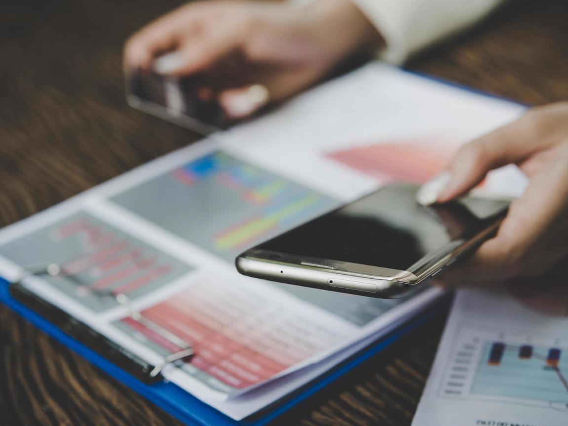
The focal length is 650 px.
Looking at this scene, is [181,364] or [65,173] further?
[65,173]

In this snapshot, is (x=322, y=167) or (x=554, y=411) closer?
(x=554, y=411)

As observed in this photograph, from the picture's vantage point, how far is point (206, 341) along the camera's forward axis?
389 mm

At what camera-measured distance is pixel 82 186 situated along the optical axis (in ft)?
1.83

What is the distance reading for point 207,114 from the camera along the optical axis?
63 cm

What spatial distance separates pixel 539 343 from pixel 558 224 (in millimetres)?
75

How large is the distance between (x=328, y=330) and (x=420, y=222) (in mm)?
87

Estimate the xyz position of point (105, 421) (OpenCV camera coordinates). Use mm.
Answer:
(-98, 114, 354)

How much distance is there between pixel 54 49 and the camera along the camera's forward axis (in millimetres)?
798

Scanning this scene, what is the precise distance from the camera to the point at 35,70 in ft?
2.49

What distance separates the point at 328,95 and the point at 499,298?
328 mm

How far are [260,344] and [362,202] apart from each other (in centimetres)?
11

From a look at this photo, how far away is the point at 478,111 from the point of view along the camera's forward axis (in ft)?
2.01

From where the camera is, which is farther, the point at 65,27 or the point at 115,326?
the point at 65,27

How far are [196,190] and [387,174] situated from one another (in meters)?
0.16

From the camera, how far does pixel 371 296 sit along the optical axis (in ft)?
1.04

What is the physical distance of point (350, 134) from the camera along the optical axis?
604mm

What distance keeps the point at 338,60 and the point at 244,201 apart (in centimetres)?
27

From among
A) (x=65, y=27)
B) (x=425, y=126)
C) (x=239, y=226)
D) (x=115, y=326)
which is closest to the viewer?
(x=115, y=326)

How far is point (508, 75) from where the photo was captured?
2.24ft

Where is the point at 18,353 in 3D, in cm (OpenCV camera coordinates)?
(-16, 9, 40)

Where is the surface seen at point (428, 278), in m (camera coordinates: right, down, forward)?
(0.07, 0.03, 0.33)

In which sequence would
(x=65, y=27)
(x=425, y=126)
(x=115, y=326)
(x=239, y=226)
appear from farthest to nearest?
1. (x=65, y=27)
2. (x=425, y=126)
3. (x=239, y=226)
4. (x=115, y=326)
